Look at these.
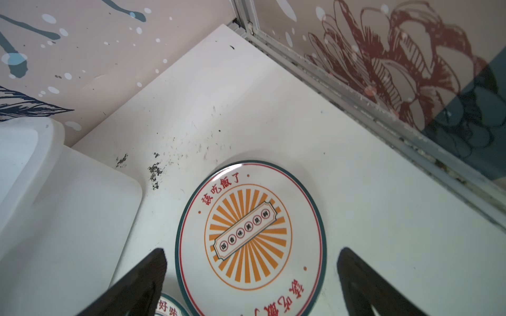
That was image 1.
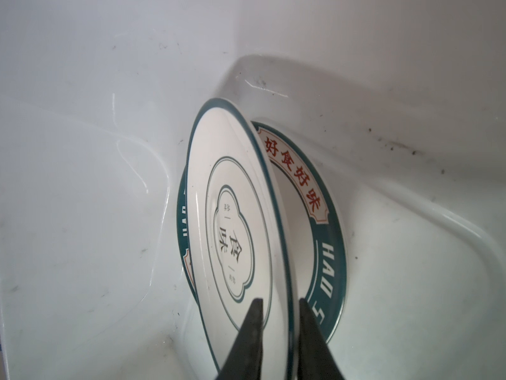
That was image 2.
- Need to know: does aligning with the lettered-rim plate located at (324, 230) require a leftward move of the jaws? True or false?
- false
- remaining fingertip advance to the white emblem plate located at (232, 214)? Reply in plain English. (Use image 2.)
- Roughly 54 millimeters.
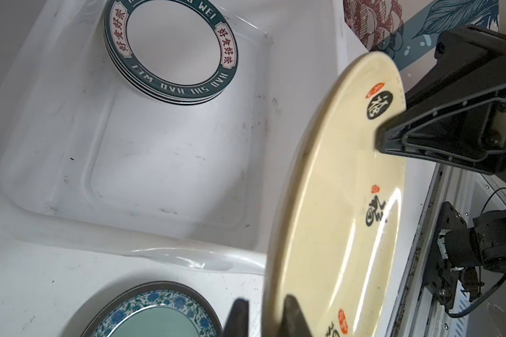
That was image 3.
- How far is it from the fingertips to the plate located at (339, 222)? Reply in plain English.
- 71 millimeters from the fingertips.
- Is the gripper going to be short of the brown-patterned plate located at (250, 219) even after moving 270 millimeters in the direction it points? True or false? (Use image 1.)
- false
